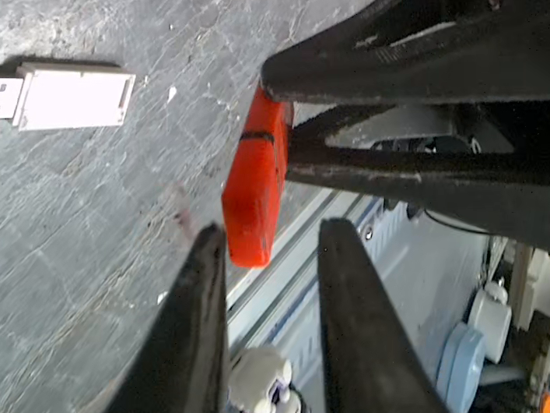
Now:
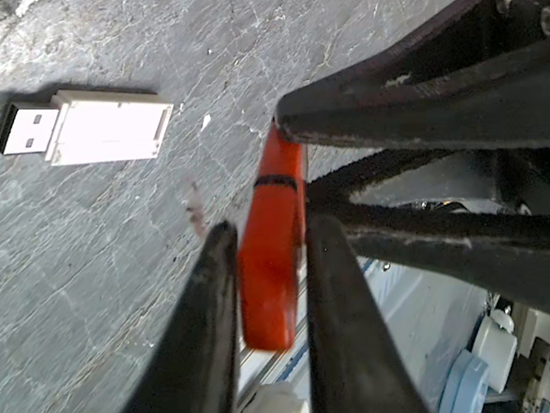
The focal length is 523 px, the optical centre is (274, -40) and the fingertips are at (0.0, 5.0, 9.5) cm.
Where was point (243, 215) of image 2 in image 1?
[223, 172]
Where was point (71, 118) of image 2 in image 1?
[35, 85]
